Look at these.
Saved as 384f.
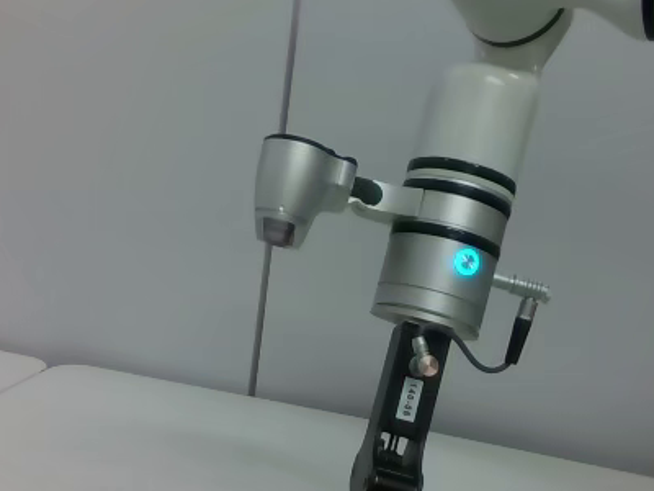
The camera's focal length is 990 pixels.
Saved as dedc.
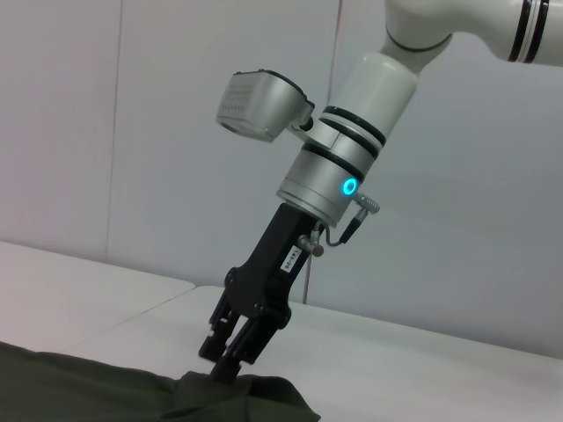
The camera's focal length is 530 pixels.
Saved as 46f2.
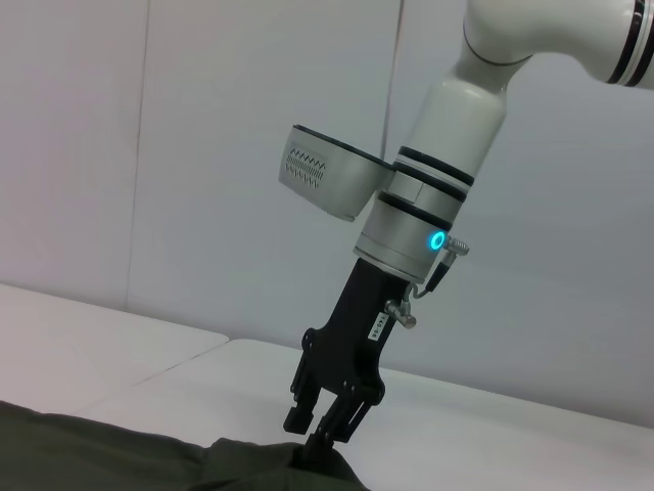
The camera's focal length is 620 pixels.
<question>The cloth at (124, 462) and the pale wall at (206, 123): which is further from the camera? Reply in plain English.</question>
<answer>The pale wall is further away.</answer>
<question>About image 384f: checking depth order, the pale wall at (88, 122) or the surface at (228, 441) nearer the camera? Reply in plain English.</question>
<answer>Going with the surface at (228, 441).</answer>
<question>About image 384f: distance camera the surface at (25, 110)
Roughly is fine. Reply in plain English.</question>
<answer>Looks like 86 cm.</answer>
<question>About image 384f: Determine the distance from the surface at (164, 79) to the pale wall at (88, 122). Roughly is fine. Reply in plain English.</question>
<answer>Around 8 cm.</answer>
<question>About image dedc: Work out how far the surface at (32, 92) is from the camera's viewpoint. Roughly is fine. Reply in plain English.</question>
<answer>About 96 cm.</answer>
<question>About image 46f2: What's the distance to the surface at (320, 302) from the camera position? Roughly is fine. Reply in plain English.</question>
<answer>It's 86 cm away.</answer>
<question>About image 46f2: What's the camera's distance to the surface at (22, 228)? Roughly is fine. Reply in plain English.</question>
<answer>Around 101 cm.</answer>
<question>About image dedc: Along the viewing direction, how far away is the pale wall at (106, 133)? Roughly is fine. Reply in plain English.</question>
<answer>Estimated at 93 cm.</answer>
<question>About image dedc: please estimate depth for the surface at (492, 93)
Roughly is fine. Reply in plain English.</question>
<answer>Its depth is about 73 cm.</answer>
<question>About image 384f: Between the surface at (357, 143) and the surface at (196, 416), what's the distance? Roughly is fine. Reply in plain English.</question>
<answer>Estimated: 25 cm.</answer>
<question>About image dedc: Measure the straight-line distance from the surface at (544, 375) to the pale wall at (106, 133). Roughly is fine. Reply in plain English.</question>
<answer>Roughly 76 cm in a straight line.</answer>
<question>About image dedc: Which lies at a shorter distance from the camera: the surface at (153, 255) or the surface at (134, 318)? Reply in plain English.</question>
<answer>It's the surface at (134, 318).</answer>
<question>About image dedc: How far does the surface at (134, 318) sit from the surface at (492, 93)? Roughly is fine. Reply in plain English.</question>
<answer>Roughly 57 cm.</answer>
